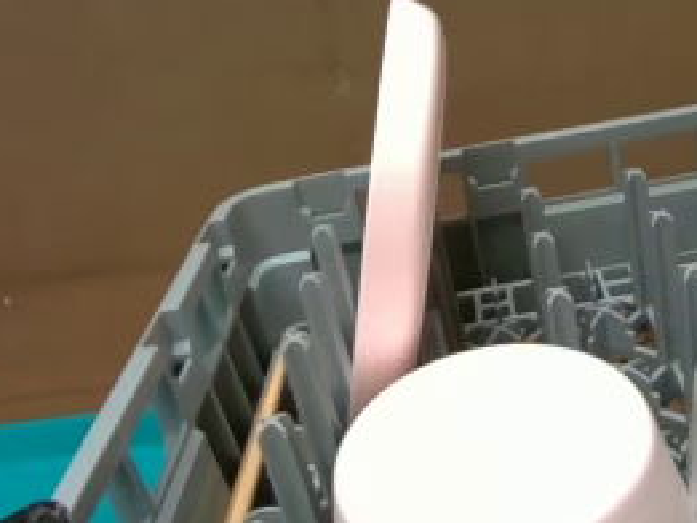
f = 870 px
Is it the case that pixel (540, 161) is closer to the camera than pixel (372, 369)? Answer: nope
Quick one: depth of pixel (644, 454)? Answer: 23.6 cm
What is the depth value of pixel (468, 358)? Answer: 29.6 cm
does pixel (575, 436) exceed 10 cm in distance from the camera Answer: yep
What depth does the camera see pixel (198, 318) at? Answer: 40.6 cm
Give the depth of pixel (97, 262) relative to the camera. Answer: 71.1 cm
